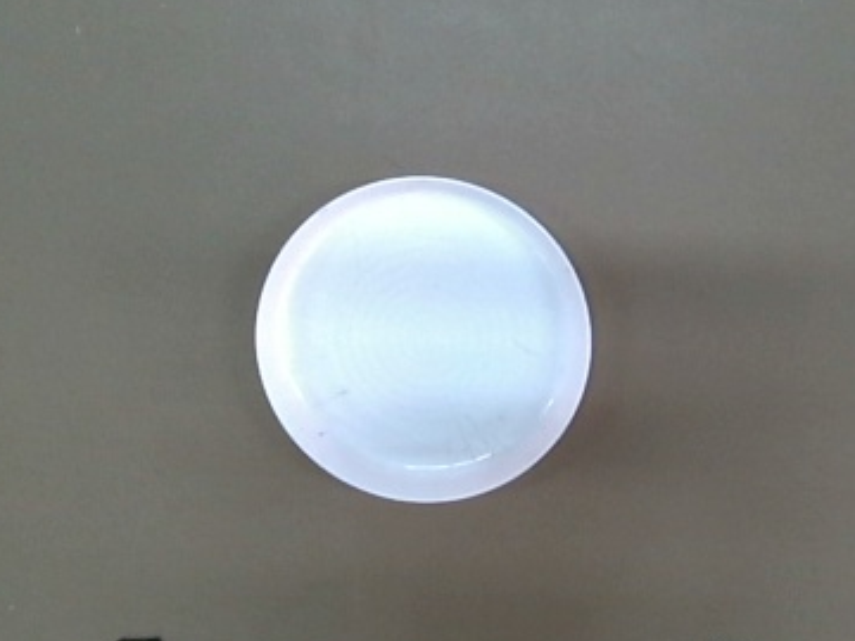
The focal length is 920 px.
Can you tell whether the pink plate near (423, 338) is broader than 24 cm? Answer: Nope
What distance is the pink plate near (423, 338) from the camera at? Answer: 51.9 cm
